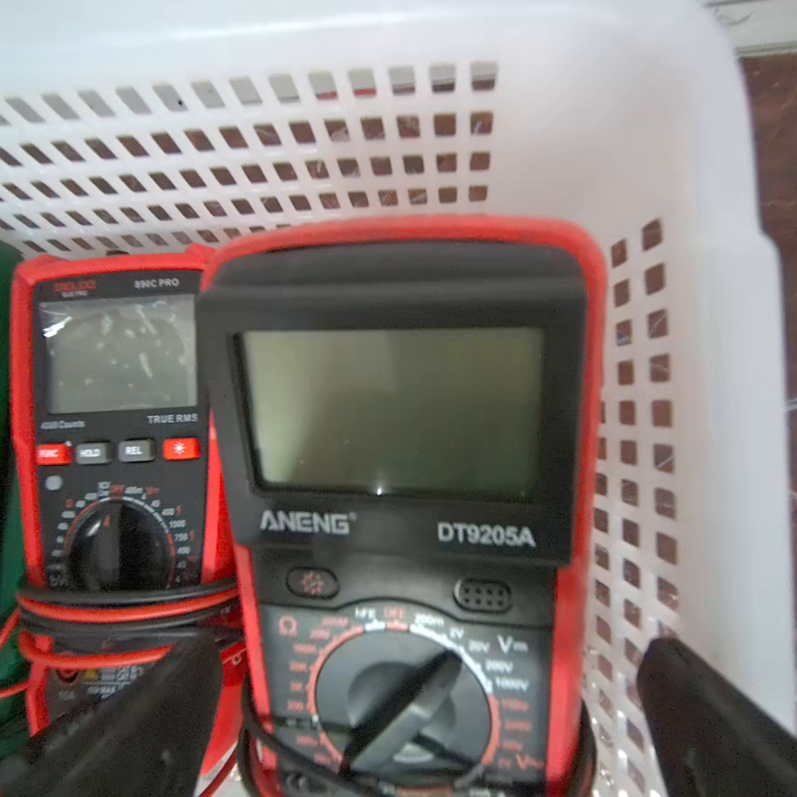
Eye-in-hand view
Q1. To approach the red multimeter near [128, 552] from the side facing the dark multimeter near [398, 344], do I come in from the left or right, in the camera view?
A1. Right

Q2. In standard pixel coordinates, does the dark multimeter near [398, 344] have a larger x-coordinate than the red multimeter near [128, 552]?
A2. Yes

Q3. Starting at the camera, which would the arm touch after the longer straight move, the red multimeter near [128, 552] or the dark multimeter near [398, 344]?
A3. The red multimeter

